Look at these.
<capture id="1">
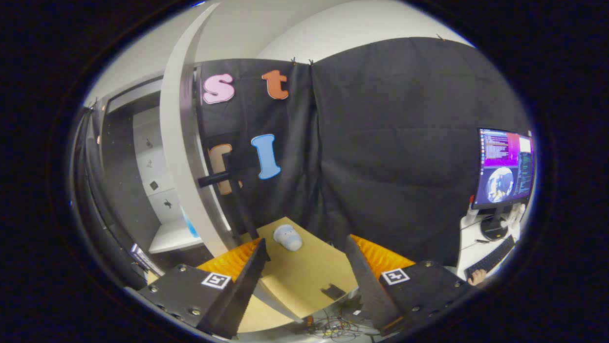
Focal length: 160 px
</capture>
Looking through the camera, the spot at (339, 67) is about 85.0 cm away.
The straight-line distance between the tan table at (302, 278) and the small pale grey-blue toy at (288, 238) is 24.7 cm.
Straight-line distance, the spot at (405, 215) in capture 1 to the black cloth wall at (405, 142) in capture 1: 45.9 cm.
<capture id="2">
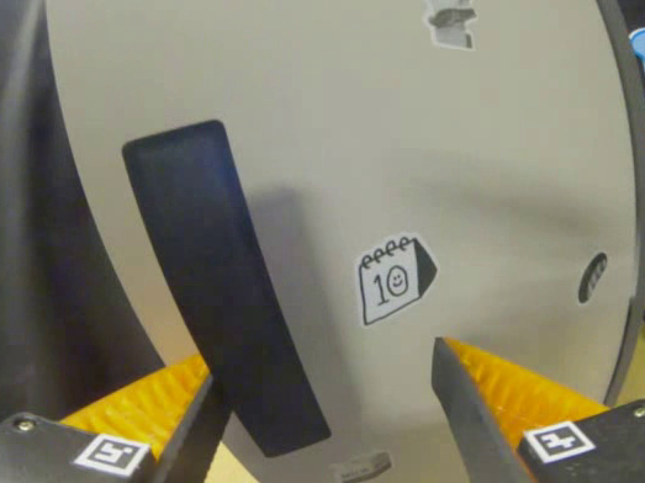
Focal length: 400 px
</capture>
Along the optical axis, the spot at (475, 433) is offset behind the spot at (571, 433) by 2.8 cm.
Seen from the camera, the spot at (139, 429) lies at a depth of 9.6 cm.
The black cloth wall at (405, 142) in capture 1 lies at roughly 67.9 cm from the camera.
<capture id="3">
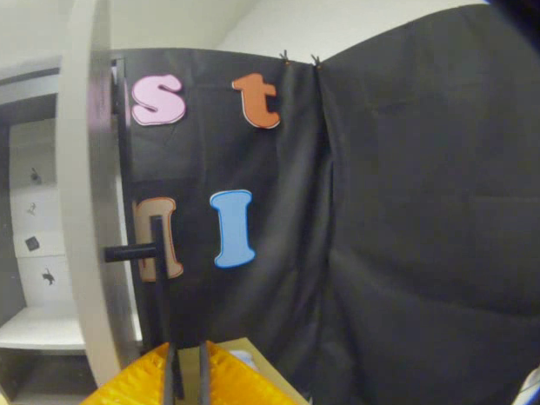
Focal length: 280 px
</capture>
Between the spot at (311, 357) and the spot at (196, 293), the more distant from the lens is the spot at (311, 357).
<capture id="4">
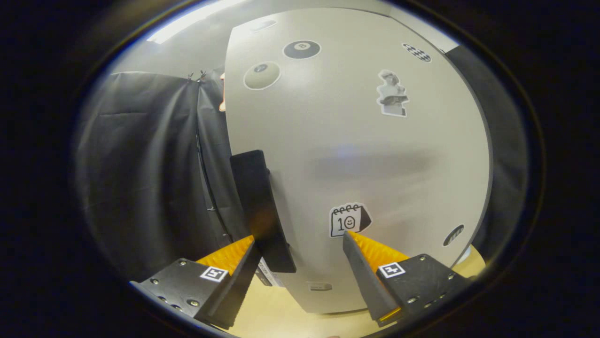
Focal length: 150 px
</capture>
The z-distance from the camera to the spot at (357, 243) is 11.4 cm.
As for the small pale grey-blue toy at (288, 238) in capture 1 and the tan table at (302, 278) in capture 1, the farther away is the small pale grey-blue toy.
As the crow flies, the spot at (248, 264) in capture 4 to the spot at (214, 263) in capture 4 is 2.9 cm.
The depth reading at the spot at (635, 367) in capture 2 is 51.8 cm.
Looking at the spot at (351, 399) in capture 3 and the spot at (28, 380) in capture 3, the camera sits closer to the spot at (28, 380) in capture 3.
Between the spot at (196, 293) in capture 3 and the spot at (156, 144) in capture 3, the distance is 62.8 cm.
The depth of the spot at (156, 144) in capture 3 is 90.2 cm.
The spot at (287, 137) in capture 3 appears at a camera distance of 113.9 cm.
